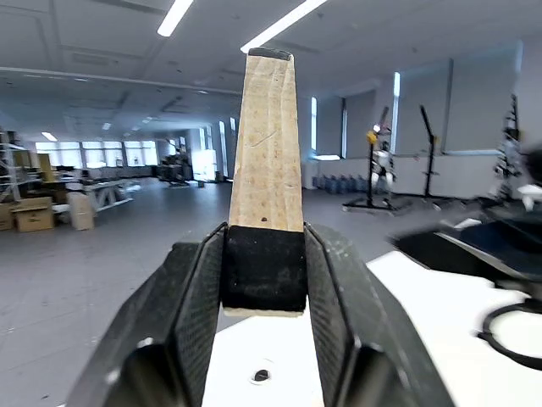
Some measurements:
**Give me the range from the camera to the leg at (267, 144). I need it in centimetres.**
11.8 centimetres from the camera.

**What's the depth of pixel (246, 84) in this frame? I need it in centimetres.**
Roughly 14.0 centimetres from the viewpoint.

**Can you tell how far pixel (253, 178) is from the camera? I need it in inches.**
It's 4.2 inches away.

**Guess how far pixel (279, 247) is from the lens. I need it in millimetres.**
I'd estimate 92 millimetres.

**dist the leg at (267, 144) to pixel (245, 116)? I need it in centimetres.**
It's about 2.1 centimetres.

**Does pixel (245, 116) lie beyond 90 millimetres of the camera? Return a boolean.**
True

